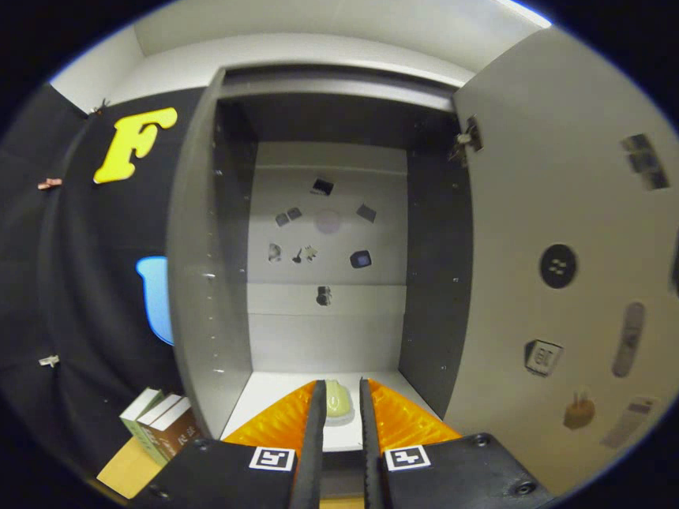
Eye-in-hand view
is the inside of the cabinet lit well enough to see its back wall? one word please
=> yes
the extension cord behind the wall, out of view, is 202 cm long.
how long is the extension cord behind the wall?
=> the extension cord is 202 cm long.
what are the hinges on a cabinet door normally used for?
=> they attach the door to the cabinet and let it swing open and shut.
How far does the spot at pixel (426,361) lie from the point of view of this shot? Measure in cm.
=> 42.6
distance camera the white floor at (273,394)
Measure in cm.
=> 42.5
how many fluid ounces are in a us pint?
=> there are 16 us fluid ounces in a us pint.
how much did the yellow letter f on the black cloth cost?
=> i can't tell its price from the photo.
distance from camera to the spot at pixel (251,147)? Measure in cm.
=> 48.5
